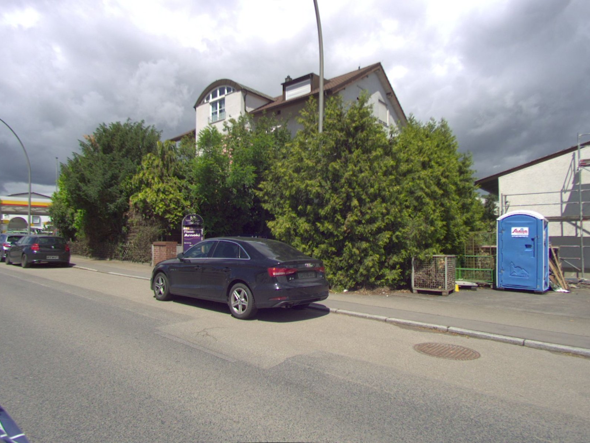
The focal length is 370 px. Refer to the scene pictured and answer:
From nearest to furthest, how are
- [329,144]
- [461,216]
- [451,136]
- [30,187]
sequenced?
[329,144]
[461,216]
[451,136]
[30,187]

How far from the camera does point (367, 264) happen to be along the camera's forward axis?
8.88 metres

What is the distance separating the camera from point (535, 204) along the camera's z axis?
15634mm

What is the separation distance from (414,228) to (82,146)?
18.2 meters

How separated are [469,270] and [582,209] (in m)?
6.70

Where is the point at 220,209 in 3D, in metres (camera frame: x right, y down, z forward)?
(-3.38, -0.54, 16.54)

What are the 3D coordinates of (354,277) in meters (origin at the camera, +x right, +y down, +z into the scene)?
(1.44, 1.32, 9.06)

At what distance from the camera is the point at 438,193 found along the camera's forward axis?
11.1 metres

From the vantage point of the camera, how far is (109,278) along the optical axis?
12.4 metres

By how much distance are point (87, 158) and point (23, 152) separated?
11517mm

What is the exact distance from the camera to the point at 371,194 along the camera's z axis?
8.95 meters

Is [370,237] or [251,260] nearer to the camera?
[251,260]

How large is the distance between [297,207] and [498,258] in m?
7.71

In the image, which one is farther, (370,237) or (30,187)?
(30,187)

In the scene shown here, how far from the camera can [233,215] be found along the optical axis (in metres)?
17.5

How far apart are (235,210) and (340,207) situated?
366 inches

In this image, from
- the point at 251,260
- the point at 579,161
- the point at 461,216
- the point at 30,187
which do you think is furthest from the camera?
the point at 30,187

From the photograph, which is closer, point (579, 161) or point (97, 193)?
point (579, 161)

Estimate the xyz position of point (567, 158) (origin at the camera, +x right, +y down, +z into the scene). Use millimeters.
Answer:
(10742, -2401, 14998)

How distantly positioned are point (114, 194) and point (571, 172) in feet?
63.9

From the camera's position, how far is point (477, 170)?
1344 centimetres

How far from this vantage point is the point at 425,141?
567 inches

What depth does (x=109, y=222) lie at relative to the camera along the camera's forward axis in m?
18.4
